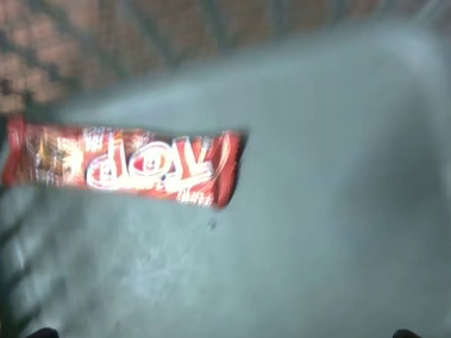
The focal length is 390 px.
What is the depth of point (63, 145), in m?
0.28
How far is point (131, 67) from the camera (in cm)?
24.4
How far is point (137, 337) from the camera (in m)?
0.30
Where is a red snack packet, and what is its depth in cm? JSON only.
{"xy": [102, 158], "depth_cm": 27.6}
